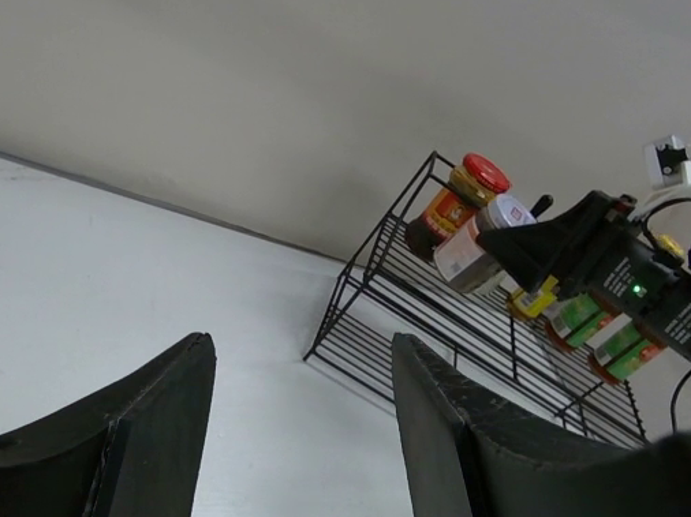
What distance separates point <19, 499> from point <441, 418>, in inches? 2.4
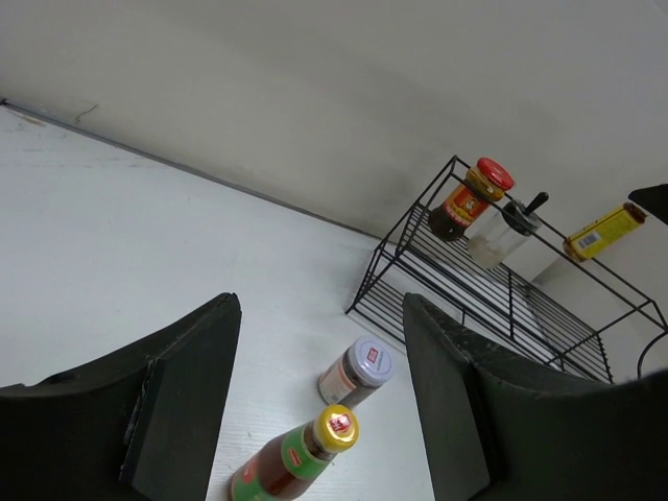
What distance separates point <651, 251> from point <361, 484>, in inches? 31.6
